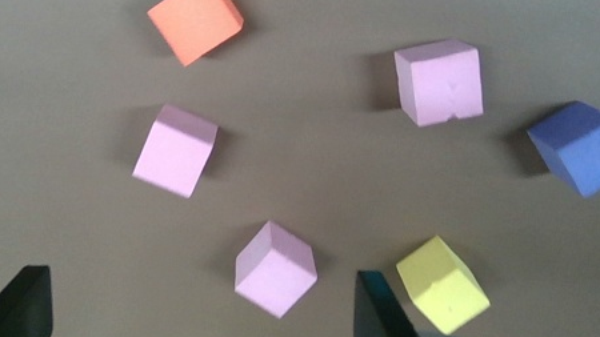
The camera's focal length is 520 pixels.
5cm: is the pink block at 275,268 wider than that? Write 1 for yes and 0 for no.

1

How far should the jaws open to grab the yellow block at 440,283? (in centimetres) Round it.

7cm.

how far is it the blue block at 583,145 to the pink block at 275,268
(in centimetres) Round it.

32cm.

Is the width of the purple block at 180,143 above 3cm? Write 1 for yes and 0 for no.

1

i need the depth for the yellow block at 440,283
(in centimetres) Round it.

53cm.

